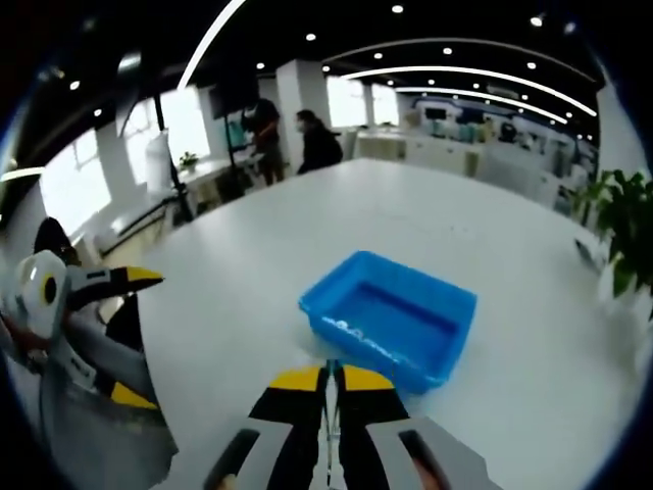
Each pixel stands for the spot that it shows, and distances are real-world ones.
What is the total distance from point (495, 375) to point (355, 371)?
0.205 meters

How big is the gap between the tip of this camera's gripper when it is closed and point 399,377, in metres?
0.100

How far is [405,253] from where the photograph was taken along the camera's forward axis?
37.0 centimetres

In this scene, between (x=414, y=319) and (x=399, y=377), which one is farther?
(x=414, y=319)

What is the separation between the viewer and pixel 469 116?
334.0cm

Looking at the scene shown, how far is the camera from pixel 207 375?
0.683 feet

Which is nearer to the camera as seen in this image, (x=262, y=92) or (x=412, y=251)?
(x=412, y=251)

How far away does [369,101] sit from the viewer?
15.140 ft

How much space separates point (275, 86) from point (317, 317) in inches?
195.41

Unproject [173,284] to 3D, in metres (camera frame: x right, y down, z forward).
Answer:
(-0.320, 0.051, 0.359)

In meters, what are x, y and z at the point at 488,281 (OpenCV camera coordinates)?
(0.263, 0.036, 0.288)

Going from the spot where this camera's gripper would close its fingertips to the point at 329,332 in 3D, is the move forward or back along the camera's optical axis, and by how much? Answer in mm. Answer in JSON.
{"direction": "forward", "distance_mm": 101}

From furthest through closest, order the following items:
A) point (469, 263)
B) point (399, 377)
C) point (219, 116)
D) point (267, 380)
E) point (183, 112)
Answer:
1. point (183, 112)
2. point (219, 116)
3. point (469, 263)
4. point (267, 380)
5. point (399, 377)

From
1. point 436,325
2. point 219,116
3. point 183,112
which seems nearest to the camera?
point 436,325

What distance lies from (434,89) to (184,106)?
578.0cm

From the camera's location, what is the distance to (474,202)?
1.797 ft

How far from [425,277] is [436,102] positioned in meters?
5.835

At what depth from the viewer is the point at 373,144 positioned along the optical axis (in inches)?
128.54

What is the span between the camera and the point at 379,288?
0.973 feet

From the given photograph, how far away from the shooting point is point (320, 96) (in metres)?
3.181

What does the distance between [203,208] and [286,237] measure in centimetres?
206.4

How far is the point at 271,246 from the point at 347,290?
211 mm

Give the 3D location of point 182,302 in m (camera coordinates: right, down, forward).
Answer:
(-0.262, 0.076, 0.315)

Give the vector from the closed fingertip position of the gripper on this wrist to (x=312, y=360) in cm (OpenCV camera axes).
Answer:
(-2.3, 5.3, 10.0)

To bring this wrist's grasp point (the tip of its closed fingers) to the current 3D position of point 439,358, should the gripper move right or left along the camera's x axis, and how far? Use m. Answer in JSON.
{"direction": "right", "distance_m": 0.120}

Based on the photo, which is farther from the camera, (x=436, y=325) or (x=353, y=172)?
(x=353, y=172)

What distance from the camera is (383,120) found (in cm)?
492.7
